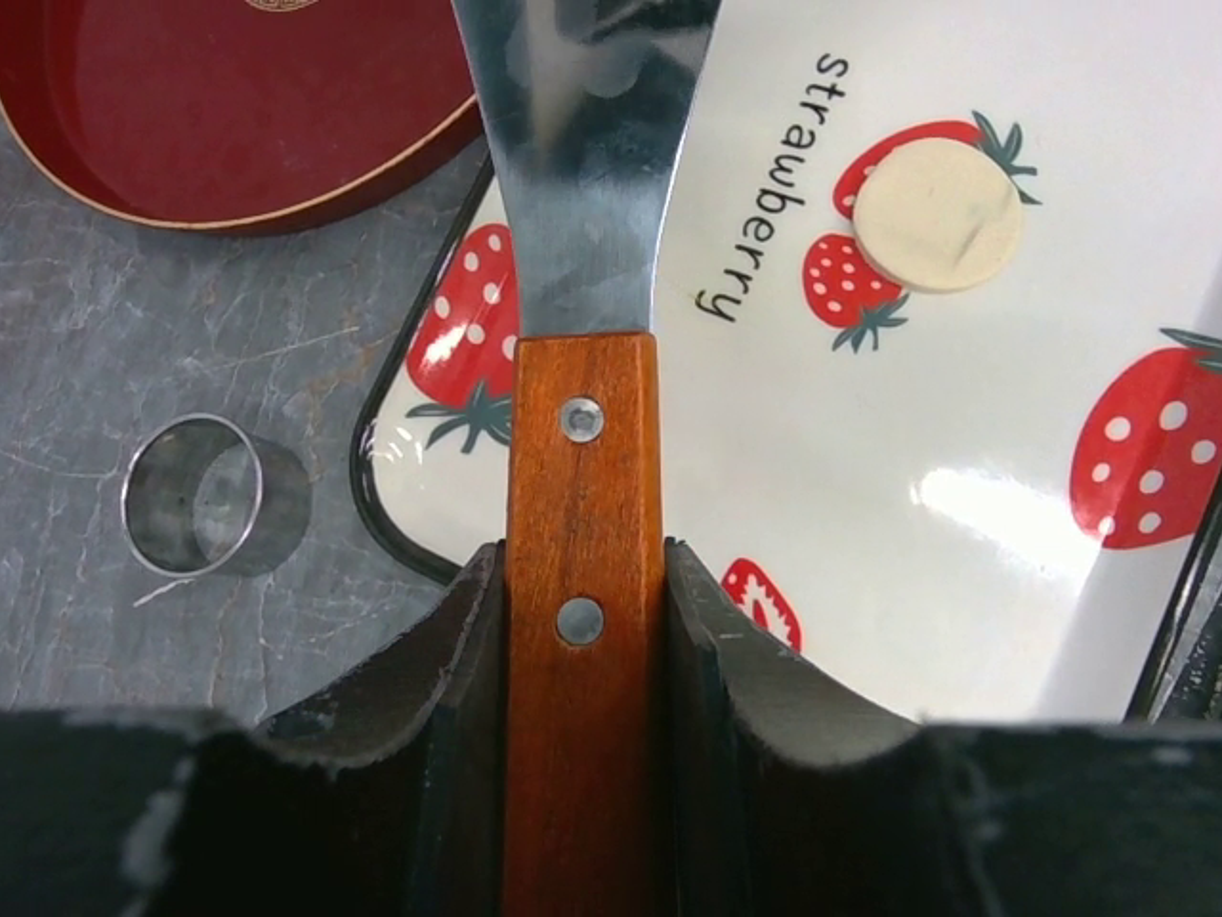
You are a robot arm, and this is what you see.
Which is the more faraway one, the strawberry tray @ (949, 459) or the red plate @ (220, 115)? I think the red plate.
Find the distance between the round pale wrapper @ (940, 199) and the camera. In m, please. 0.279 metres, roughly.
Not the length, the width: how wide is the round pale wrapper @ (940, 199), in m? My estimate is 0.054 metres.
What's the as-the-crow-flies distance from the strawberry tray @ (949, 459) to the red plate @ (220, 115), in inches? They're about 13.2 inches apart.
